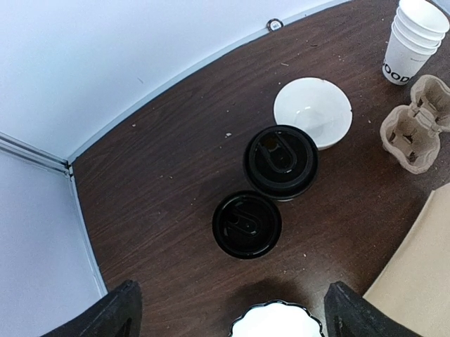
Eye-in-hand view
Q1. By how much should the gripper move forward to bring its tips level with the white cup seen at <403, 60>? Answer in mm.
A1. 286

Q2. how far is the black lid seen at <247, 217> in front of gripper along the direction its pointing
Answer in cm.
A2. 20.1

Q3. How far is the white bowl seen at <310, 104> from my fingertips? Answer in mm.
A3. 341

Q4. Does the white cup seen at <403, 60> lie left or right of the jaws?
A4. right

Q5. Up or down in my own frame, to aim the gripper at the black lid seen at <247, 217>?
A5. down

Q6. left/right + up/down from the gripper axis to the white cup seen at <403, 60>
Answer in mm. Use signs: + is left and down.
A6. -286, -143

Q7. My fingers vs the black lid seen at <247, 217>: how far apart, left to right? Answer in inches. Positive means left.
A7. -0.7

